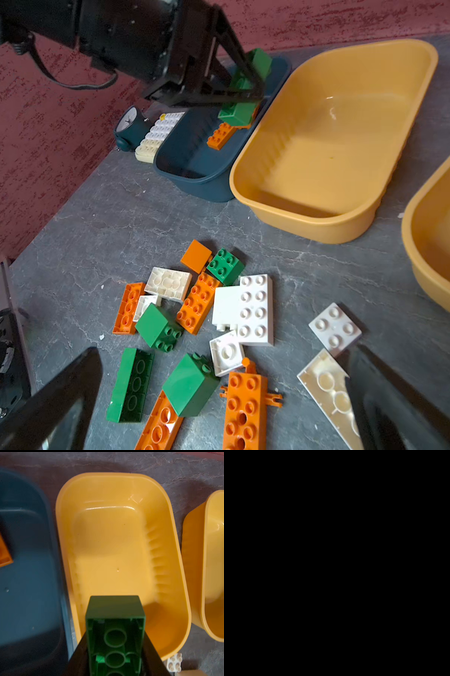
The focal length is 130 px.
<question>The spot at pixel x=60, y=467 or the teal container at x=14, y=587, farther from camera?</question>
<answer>The spot at pixel x=60, y=467.</answer>
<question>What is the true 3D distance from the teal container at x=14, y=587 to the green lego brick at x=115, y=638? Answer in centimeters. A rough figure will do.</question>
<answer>18 centimetres.</answer>
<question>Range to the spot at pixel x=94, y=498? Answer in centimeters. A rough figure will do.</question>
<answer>20 centimetres.</answer>
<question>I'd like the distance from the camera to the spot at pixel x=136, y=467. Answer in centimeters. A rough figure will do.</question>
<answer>25 centimetres.</answer>
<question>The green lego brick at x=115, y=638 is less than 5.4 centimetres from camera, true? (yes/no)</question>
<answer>No.</answer>
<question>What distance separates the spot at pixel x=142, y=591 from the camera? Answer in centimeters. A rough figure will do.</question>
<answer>23 centimetres.</answer>
